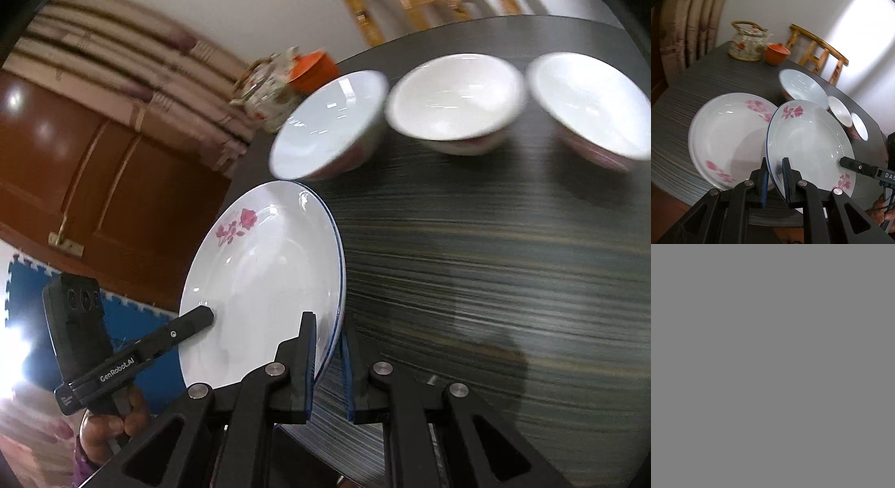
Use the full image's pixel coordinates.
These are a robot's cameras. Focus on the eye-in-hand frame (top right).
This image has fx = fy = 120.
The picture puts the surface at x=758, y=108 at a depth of 0.23 m.
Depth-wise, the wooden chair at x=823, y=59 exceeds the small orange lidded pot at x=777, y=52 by 0.22 m.
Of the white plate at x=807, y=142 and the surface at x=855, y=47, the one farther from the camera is the surface at x=855, y=47.
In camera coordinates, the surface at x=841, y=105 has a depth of 0.34 m.
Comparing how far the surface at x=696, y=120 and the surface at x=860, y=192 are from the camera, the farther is the surface at x=860, y=192.
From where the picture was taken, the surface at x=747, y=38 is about 0.29 m away.
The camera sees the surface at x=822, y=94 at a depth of 0.31 m.
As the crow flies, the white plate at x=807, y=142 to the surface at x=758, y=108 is 0.11 m.
